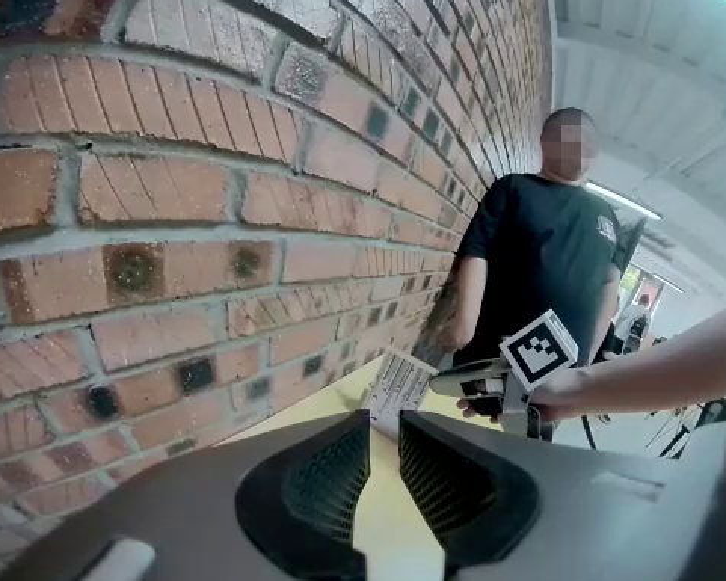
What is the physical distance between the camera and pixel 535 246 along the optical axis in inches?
21.78

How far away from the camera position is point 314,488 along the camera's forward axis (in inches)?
2.54

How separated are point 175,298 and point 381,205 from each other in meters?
0.276

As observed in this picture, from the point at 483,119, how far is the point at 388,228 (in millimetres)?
420

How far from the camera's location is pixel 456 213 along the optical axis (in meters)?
0.563

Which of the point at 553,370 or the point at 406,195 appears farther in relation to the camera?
the point at 406,195

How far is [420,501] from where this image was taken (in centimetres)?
7.8

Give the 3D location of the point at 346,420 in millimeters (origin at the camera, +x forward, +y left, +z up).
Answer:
(94, 8, -58)

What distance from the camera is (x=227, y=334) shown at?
22.2 cm

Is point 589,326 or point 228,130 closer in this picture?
point 228,130

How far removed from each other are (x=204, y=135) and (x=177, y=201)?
5.3cm

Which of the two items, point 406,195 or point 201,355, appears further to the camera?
point 406,195

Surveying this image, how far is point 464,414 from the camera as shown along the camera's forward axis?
30.1cm

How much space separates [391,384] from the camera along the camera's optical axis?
0.355m

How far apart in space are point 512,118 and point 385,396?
96.5 cm

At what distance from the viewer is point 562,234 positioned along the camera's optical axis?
52.2 centimetres

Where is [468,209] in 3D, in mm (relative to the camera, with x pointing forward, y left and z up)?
(621, -310, 247)
